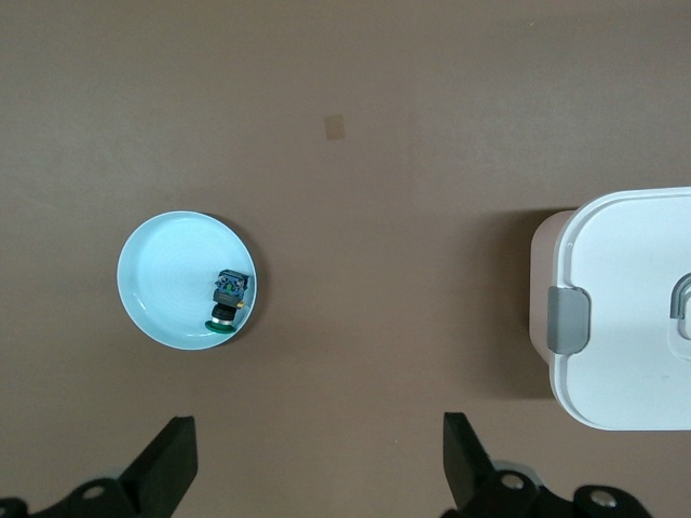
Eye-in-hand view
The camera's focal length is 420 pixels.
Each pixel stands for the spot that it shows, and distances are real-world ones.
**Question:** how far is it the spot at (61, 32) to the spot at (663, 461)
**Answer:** The distance is about 974 mm.

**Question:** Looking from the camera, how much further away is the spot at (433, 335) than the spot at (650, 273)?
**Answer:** Approximately 179 mm.

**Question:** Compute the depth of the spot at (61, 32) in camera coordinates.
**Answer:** The camera is 521 mm from the spot at (61, 32).

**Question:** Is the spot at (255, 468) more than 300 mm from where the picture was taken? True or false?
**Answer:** true

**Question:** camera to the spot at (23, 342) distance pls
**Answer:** Estimated at 587 mm.

